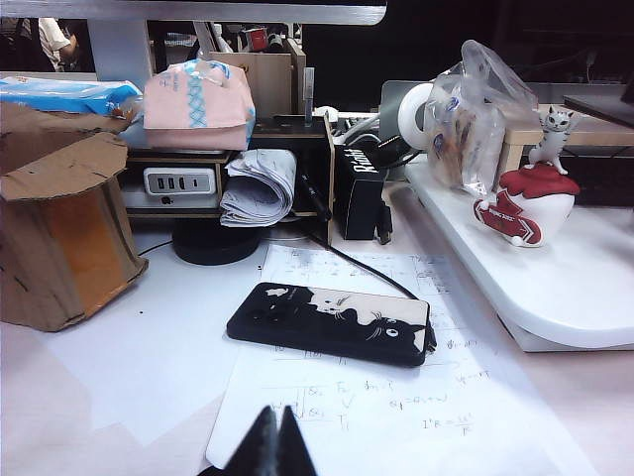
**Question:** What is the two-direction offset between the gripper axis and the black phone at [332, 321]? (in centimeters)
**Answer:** 1.2cm right / 18.2cm down

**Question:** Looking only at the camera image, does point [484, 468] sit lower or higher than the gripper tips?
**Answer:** lower

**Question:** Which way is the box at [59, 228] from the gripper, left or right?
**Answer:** left

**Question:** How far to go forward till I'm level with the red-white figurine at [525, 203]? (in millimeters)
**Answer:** 286mm

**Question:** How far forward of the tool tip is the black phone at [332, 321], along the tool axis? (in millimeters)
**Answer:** 229mm

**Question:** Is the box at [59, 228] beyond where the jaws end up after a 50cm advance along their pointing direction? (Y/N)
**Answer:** N

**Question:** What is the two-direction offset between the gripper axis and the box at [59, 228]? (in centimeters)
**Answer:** 20.5cm left / 10.1cm down

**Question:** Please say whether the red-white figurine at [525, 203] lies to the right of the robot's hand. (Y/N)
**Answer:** Y

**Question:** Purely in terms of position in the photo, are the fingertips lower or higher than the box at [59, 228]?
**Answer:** lower

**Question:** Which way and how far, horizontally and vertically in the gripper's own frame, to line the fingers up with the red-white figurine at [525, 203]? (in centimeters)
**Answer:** 17.6cm right / 9.6cm down

